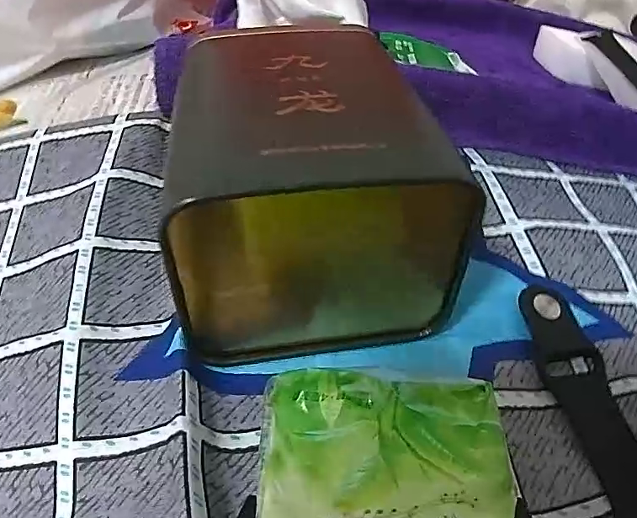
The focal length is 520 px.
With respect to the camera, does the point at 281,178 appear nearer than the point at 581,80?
Yes

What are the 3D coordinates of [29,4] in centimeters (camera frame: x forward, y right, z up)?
(27.7, -19.4, 18.1)

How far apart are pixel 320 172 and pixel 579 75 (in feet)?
0.979

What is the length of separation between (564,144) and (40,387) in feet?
0.817

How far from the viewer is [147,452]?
0.127m

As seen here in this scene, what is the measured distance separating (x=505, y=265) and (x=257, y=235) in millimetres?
107

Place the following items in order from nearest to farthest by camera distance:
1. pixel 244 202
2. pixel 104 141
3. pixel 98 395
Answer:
pixel 244 202 → pixel 98 395 → pixel 104 141

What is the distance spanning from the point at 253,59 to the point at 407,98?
56 millimetres

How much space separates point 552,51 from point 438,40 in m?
0.085

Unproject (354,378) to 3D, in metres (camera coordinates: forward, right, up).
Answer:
(0.118, 0.008, -0.028)

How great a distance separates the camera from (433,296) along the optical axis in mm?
151

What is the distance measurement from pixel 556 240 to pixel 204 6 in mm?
354

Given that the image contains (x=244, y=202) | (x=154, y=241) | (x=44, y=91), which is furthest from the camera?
(x=44, y=91)

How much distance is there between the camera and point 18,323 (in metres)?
0.161

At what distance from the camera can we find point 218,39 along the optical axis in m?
0.189

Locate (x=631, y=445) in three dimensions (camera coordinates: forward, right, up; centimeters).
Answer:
(12.8, 9.5, -5.3)

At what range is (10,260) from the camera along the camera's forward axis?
18.3 cm

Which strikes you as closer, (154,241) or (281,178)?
(281,178)

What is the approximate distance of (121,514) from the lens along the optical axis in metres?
0.113

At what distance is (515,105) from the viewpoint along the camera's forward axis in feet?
0.747

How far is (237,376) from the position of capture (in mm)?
151

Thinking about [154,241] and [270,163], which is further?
[154,241]

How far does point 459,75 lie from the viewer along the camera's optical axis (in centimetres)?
22.3
